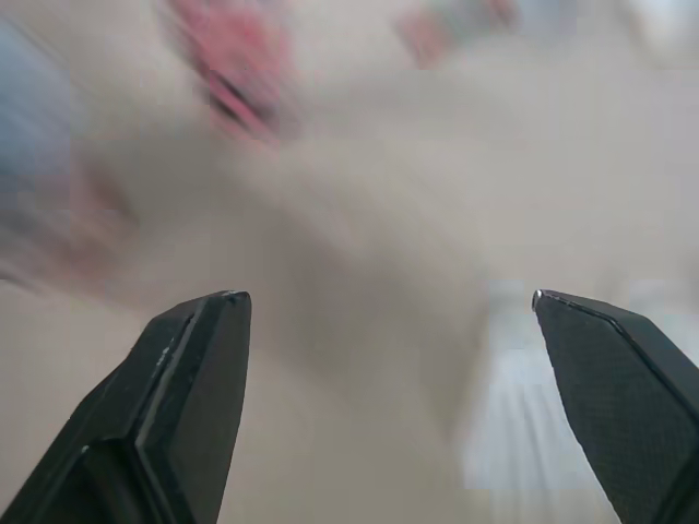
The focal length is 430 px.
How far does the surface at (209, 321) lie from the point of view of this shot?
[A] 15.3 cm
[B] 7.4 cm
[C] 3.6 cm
[B] 7.4 cm
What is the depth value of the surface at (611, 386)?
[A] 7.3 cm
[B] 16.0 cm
[A] 7.3 cm
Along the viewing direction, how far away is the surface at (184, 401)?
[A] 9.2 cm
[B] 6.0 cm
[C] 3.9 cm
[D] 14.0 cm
[B] 6.0 cm
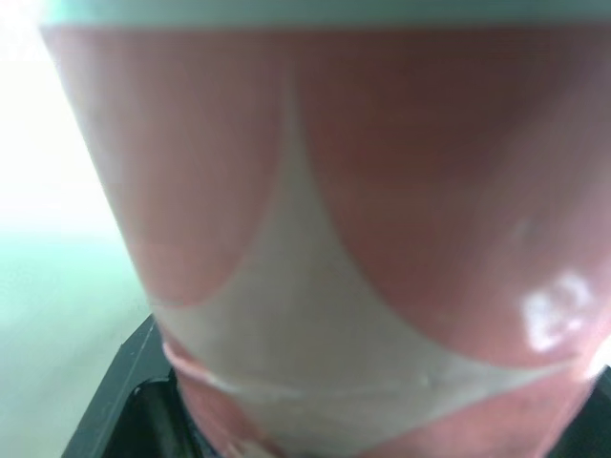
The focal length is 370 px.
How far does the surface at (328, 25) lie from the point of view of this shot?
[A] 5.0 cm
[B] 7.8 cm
[B] 7.8 cm
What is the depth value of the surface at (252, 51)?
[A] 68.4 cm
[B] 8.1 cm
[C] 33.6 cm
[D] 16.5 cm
[B] 8.1 cm
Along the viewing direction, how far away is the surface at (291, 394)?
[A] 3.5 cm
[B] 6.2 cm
[B] 6.2 cm
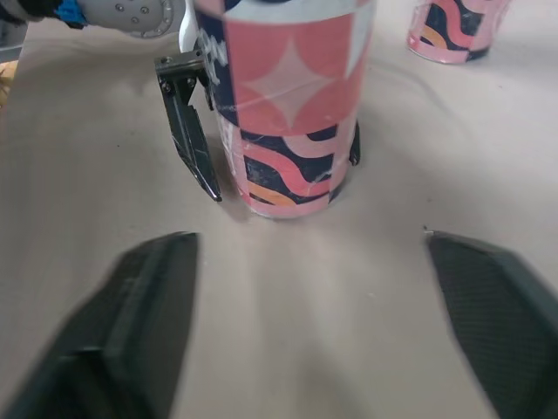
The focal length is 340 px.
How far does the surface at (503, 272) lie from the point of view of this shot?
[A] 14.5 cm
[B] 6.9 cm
[B] 6.9 cm
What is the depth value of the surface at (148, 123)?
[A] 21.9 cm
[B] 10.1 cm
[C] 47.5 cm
[A] 21.9 cm
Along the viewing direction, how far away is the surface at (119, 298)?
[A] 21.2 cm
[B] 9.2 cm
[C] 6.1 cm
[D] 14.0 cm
[C] 6.1 cm
